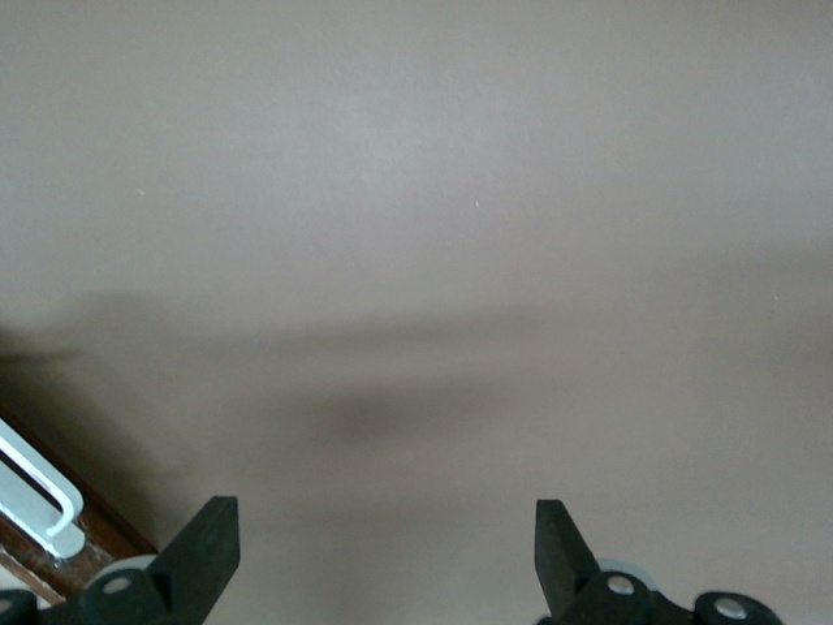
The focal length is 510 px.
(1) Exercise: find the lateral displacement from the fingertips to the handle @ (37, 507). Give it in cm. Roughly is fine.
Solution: Left by 28cm
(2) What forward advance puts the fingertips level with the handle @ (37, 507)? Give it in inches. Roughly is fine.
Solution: Approximately 8in
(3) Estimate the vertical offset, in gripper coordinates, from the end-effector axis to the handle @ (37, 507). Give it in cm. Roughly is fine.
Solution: Down by 13cm
